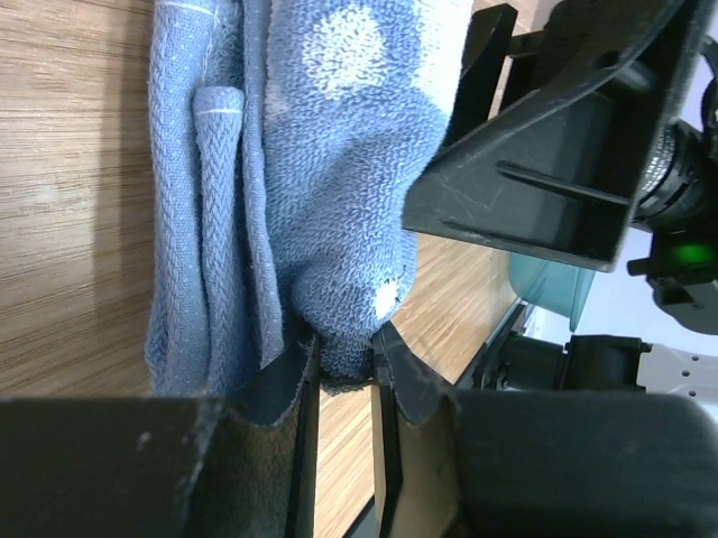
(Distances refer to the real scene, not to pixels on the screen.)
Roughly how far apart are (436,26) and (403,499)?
4.25 inches

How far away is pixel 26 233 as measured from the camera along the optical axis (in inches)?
3.43

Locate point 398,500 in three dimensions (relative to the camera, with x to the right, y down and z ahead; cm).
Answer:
(0.6, 3.5, 6.7)

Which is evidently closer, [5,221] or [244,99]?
[5,221]

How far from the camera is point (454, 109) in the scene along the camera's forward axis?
7.18 inches

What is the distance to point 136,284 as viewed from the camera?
10.9 centimetres

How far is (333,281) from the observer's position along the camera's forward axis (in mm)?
116

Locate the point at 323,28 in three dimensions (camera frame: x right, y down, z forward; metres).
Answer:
(-0.009, -0.058, 0.105)

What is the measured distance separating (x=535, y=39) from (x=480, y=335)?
1.006 ft

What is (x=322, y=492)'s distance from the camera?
213mm

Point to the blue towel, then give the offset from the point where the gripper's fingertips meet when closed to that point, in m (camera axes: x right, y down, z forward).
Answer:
(325, 168), offset (-0.006, -0.045, -0.034)

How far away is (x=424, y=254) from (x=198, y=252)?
0.596 feet

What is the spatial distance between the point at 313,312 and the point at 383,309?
1.9 centimetres

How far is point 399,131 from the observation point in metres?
0.116

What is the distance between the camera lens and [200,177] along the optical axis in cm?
11.0

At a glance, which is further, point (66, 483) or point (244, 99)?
point (244, 99)

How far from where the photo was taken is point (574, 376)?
44.8cm

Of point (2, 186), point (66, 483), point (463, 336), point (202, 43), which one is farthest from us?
point (463, 336)
